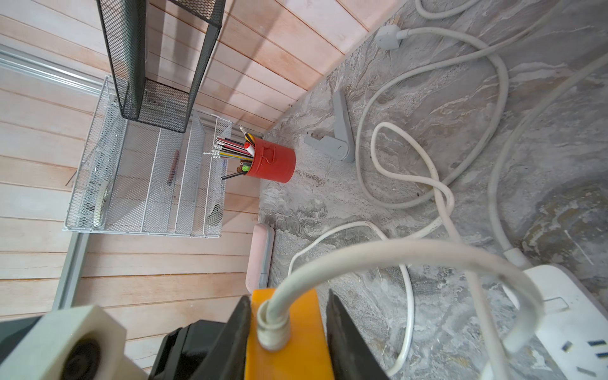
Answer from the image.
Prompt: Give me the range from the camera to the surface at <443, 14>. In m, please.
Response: It's roughly 0.282 m from the lens.

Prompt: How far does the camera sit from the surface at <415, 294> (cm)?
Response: About 26.5 cm from the camera.

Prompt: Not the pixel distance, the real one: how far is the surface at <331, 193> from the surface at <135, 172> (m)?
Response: It comes to 0.500 m.

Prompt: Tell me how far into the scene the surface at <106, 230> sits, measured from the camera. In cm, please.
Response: Roughly 45.3 cm from the viewpoint.

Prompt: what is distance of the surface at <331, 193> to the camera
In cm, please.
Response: 42.2 cm from the camera.

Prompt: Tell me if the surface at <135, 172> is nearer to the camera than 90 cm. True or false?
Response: True

